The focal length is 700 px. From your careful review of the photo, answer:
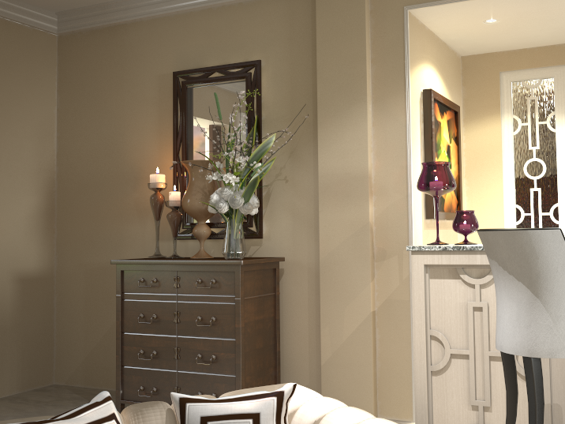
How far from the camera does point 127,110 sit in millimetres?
4373

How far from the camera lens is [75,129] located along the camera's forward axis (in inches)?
180

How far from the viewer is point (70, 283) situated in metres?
4.56

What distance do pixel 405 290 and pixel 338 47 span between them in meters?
1.30

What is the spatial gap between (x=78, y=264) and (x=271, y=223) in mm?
1430

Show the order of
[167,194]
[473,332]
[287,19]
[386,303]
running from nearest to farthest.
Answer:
[473,332] → [386,303] → [287,19] → [167,194]

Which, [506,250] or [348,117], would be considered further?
[348,117]

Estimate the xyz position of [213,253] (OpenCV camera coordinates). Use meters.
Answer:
(-0.39, 0.24, 4.04)

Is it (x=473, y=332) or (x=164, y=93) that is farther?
(x=164, y=93)

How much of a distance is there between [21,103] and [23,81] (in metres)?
0.14

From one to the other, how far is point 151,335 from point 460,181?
197 cm

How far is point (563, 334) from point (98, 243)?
3.08 metres

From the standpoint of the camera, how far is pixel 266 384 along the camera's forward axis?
3.62 m

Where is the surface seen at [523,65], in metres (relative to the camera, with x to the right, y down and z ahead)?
(1.50, -0.92, 4.25)

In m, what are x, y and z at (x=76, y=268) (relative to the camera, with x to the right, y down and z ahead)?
(-1.30, 0.35, 4.54)

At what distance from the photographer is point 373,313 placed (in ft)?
11.6

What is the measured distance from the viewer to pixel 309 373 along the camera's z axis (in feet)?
12.2

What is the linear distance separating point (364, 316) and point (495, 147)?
1.55m

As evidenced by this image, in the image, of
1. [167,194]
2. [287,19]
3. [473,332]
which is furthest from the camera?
[167,194]

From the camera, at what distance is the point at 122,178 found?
437cm

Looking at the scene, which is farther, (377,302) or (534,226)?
(534,226)

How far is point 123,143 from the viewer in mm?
4380

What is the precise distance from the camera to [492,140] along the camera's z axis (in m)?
4.34
